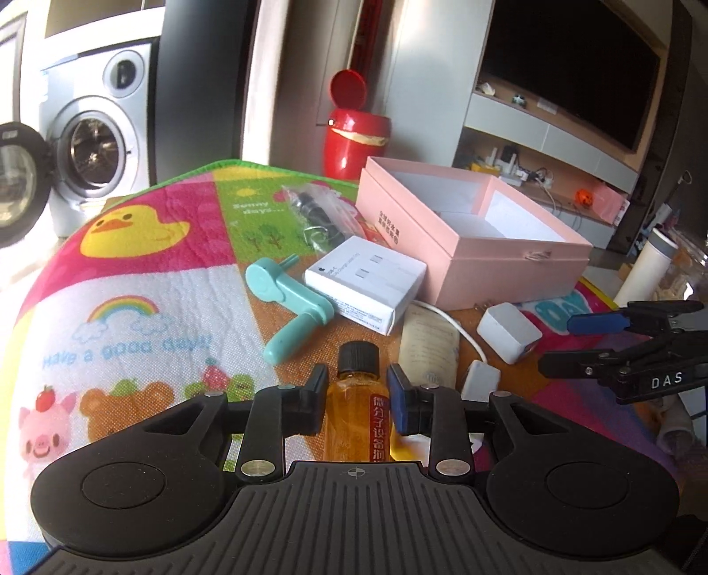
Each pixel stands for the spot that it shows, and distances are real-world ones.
The distance from pixel <305, 298> to pixel <262, 147> is 105.8 cm.
The distance from pixel <472, 363> to pixel <562, 305> is 18.9 cm.
The distance from pixel <287, 367> to pixel <102, 390> is 11.4 cm.
